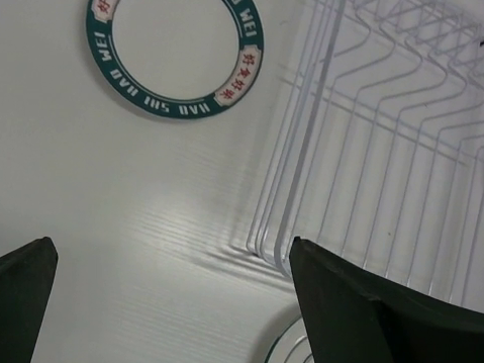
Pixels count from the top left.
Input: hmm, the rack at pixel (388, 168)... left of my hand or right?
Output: I'd say right.
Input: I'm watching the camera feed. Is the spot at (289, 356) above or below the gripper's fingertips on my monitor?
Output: The spot at (289, 356) appears below the gripper's fingertips in the photo.
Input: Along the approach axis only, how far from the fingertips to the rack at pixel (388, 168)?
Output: 23.9 centimetres forward.
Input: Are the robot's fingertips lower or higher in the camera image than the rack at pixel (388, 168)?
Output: In the camera image, the robot's fingertips appear lower than the rack at pixel (388, 168).
